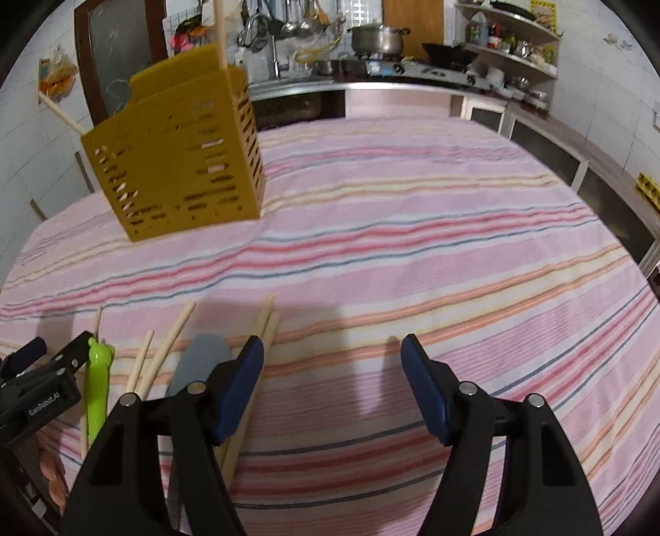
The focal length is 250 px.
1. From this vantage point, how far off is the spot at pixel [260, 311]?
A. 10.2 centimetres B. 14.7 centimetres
B
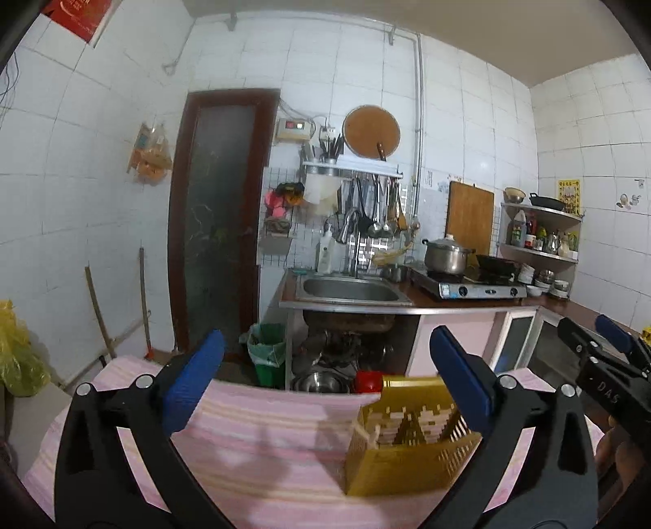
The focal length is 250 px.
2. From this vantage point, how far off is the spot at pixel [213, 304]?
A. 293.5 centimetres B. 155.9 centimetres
B
